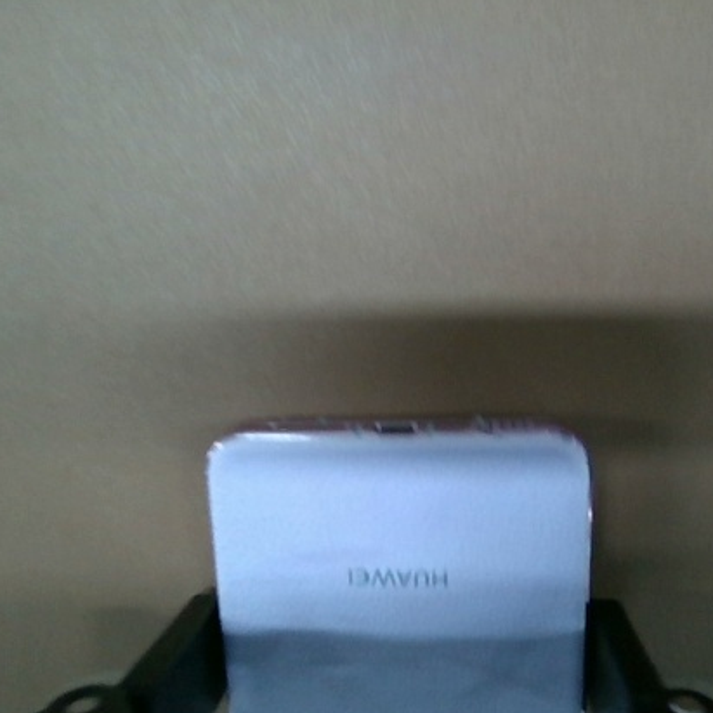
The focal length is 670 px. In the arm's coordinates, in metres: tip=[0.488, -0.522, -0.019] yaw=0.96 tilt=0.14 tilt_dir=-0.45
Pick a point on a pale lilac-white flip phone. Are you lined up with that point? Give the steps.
Pale lilac-white flip phone: at (401, 592)
Spot straight below the gripper: (407, 619)
Gap right in the image ≈ 0.000 m
Gap up in the image ≈ 0.023 m
Image right, in the arm's axes = (cos(yaw), sin(yaw)) = (cos(0.96), sin(0.96)) = (0.574, 0.819)
Image up, in the arm's axes = (-sin(yaw), cos(yaw)) = (-0.819, 0.574)
Move = gap right * image right + gap up * image up = 0.000 * (0.574, 0.819) + 0.023 * (-0.819, 0.574) = (-0.019, 0.013) m
New position = tip + move = (0.488, -0.522) + (-0.019, 0.013) = (0.469, -0.509) m
Length of the move = sqrt((-0.019)^2 + 0.013^2) = 0.023 m
Lined up (within 0.02 m)? 0.023 >= 0.02, so no
